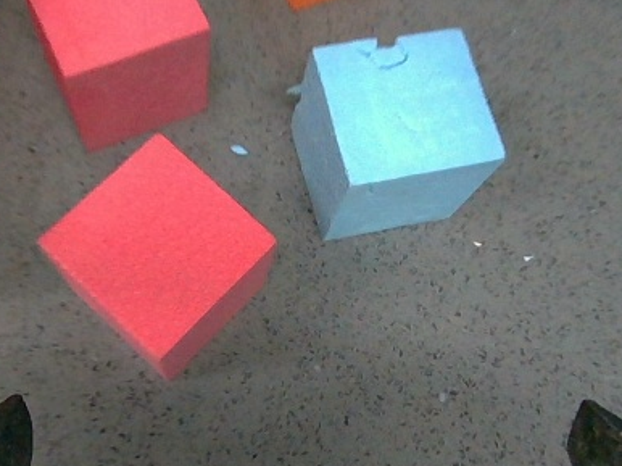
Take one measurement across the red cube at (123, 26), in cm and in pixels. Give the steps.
Physical size ≈ 6.0 cm
Endpoints: (48, 54), (195, 1)
Size in pixels = √((195 − 48)² + (54 − 1)²) = 156 px
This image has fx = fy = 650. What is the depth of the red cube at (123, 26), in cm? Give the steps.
Distance = focal length × physical size ÷ size in pixels = 650 × 6.0 ÷ 156 = 25.0 cm
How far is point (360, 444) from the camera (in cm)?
26.7
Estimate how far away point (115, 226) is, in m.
0.221
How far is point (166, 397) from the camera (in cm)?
26.5
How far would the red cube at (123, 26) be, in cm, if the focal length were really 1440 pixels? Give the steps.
Distance = focal length × physical size ÷ size in pixels = 1440 × 6.0 ÷ 156 = 55.4 cm
